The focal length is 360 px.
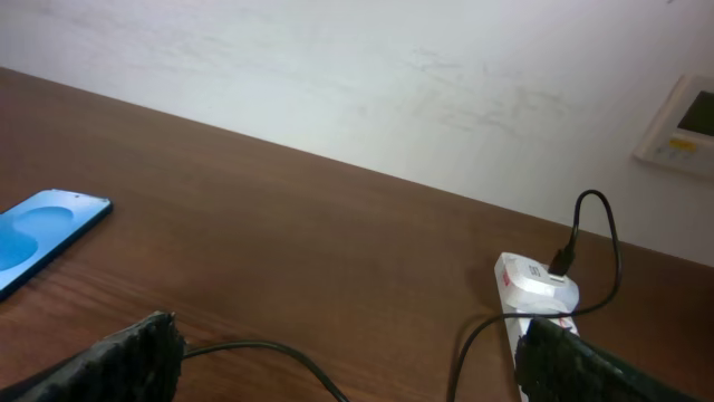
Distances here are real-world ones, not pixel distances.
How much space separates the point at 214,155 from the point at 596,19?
22.42 inches

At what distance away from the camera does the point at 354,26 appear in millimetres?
537

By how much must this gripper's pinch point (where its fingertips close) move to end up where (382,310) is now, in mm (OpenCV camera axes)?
(27, 71, 252)

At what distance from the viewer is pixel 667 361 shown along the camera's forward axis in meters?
0.372

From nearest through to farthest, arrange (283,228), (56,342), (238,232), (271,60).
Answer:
(56,342), (238,232), (283,228), (271,60)

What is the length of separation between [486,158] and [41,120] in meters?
0.684

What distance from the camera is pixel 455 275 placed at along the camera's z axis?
421 mm

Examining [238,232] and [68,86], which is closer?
[238,232]

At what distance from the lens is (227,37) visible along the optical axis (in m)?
0.579

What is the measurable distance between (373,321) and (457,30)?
418 millimetres

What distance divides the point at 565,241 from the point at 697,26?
32.4cm

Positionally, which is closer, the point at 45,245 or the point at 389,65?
the point at 45,245

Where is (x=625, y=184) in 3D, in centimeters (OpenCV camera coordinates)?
(42.7, -2.4, 56.5)

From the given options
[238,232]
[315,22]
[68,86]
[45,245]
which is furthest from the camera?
[68,86]

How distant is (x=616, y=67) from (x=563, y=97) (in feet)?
0.237

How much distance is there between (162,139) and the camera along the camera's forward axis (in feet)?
1.854

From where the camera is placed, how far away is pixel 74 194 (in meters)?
0.382

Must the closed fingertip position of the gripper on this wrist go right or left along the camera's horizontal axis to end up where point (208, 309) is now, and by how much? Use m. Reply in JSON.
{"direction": "left", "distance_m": 0.122}

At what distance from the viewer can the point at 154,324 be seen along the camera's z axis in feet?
0.277

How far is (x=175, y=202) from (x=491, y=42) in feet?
1.555

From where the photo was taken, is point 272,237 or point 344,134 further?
point 344,134

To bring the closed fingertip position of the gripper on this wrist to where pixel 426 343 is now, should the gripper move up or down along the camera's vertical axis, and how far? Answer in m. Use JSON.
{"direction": "down", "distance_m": 0.094}

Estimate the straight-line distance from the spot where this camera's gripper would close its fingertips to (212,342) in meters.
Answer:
0.226

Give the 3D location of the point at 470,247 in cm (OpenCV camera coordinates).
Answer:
(15.5, 6.3, 48.3)

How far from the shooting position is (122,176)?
1.468 ft

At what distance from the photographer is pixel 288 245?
40.4cm

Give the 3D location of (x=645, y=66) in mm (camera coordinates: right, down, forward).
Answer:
(399, -183, 491)
